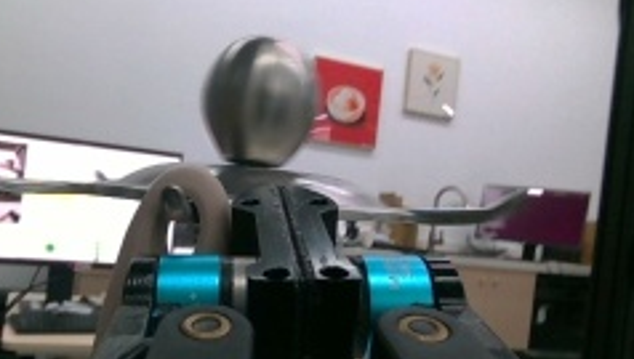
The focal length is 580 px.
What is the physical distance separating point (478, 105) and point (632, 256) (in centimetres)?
260.8

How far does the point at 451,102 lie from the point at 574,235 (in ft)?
3.443

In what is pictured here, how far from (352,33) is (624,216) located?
2338 mm

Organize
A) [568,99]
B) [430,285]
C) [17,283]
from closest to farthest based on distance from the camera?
[430,285] < [17,283] < [568,99]

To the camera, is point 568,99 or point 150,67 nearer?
point 150,67

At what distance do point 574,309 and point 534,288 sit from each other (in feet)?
0.818

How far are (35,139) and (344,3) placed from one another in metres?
2.314

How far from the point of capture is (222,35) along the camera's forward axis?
307.5 cm

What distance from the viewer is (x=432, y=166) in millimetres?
3700

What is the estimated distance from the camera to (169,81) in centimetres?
293.6

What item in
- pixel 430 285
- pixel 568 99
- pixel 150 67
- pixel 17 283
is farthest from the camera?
pixel 568 99

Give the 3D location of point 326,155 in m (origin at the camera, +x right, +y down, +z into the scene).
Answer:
(0.039, -0.135, 3.381)

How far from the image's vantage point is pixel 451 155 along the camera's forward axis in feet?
12.348

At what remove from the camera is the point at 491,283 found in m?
3.359

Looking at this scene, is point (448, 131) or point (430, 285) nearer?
point (430, 285)

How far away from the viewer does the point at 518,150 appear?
3.989m

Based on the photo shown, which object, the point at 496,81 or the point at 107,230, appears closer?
the point at 107,230

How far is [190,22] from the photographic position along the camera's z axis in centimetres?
299.5

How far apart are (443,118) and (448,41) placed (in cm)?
47.1

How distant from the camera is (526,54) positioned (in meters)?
4.023

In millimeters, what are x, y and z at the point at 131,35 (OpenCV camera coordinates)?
(-935, -728, 2849)

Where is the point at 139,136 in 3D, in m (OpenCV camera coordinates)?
(-0.903, -0.219, 2.863)

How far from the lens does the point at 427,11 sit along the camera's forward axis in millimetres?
3684
